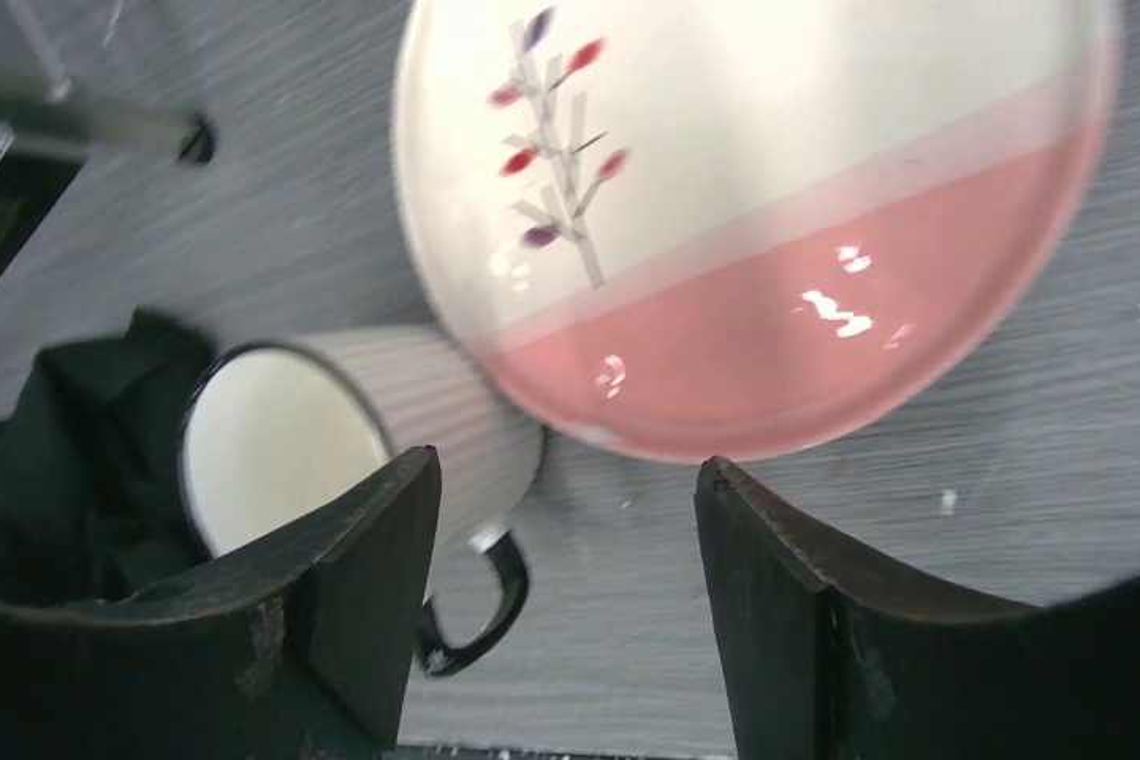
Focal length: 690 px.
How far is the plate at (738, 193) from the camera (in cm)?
20.8
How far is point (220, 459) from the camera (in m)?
0.217
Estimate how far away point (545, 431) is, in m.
0.273
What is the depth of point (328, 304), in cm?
30.4
